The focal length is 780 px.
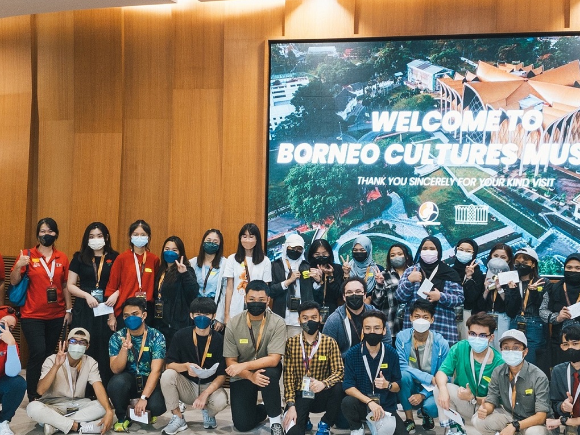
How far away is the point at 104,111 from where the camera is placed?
8905mm

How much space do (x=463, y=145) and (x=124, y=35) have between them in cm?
399

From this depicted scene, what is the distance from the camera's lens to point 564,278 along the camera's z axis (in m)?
6.70

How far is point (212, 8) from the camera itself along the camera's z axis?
340 inches

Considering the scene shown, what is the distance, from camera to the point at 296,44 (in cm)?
834

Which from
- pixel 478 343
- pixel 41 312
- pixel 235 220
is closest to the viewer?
pixel 478 343

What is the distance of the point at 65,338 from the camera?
23.3 ft

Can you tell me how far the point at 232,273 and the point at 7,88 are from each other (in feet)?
13.4

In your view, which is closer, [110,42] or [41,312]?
[41,312]

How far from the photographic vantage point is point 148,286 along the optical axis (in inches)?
279

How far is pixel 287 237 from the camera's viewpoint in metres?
8.16

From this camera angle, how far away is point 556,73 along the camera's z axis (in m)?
7.75

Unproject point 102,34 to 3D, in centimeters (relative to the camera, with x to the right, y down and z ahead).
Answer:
(-212, -207, 892)

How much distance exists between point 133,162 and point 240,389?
11.6ft

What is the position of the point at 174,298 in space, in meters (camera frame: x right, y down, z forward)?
(-1.04, 0.73, 7.08)

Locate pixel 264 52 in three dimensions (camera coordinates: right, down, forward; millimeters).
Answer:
(-278, -1776, 8471)

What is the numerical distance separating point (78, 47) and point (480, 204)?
4828 millimetres

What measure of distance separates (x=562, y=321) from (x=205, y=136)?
4.25m

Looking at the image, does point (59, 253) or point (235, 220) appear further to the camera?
point (235, 220)

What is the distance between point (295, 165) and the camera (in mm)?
8270

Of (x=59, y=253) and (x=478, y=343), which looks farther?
(x=59, y=253)

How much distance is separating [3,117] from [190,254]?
2.91 m

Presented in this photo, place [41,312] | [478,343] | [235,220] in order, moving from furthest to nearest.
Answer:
1. [235,220]
2. [41,312]
3. [478,343]
